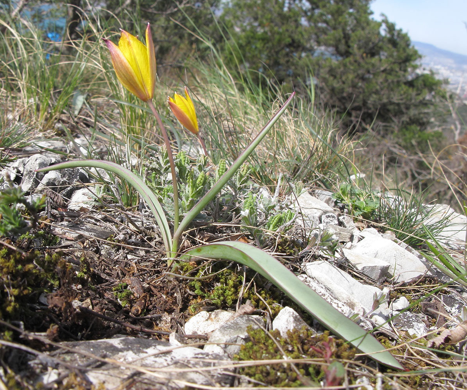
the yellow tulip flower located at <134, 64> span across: 22 mm
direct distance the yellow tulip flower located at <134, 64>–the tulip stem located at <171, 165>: 56 mm
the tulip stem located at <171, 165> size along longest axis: 85 mm
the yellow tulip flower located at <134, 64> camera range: 241 mm
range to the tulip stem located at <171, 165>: 258 mm
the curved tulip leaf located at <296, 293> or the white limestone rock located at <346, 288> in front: the curved tulip leaf
